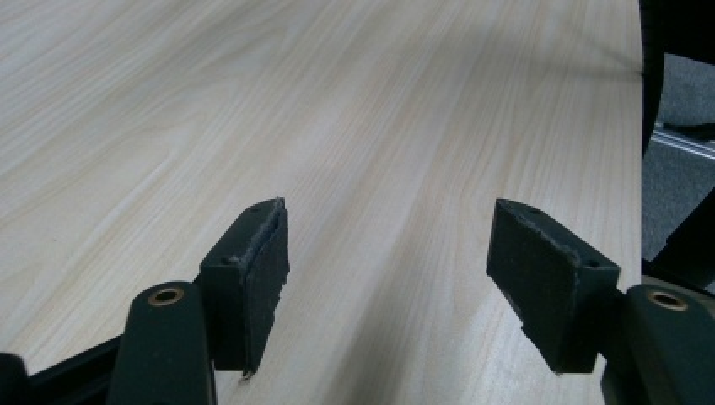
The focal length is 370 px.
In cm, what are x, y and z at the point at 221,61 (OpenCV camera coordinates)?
(-8.5, -8.8, 22.8)

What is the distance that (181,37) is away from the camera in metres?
0.240

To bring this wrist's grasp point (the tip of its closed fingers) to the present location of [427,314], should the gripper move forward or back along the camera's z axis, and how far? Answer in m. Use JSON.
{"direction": "forward", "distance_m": 0.034}

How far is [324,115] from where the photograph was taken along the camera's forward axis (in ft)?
0.676

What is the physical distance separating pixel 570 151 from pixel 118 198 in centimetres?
23.3

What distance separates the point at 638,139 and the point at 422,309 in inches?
6.60

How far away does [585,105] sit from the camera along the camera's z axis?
0.727ft

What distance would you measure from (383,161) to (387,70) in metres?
0.074

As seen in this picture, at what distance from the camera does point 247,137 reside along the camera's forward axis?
19.4 centimetres

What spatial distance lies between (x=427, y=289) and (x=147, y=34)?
24.0cm

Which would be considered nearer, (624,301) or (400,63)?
(624,301)

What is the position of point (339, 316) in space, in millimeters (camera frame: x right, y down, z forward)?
(-7, 45, 146)

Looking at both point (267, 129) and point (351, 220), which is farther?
point (267, 129)

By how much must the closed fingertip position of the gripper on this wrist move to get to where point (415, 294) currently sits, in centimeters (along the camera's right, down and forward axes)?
(1.4, 3.1, 3.9)

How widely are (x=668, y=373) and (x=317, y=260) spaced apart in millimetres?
124

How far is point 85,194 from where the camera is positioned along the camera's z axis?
171mm

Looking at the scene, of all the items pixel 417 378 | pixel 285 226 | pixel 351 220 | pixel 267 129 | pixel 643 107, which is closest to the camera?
pixel 285 226

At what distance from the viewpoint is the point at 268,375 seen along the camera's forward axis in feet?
0.435

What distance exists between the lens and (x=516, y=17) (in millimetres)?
272

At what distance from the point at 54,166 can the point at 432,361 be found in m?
0.198

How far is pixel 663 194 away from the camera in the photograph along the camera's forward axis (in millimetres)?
993

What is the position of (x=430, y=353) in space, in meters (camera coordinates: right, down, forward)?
(0.028, 0.058, 0.140)

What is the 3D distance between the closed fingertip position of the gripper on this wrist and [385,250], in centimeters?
5.1

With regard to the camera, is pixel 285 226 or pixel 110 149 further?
pixel 110 149

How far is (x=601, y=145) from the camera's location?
20.4cm

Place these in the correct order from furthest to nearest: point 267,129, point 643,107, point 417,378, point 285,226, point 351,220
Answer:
point 643,107 → point 267,129 → point 351,220 → point 417,378 → point 285,226

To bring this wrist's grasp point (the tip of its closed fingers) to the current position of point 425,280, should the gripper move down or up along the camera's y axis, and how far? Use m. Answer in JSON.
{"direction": "down", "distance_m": 0.026}
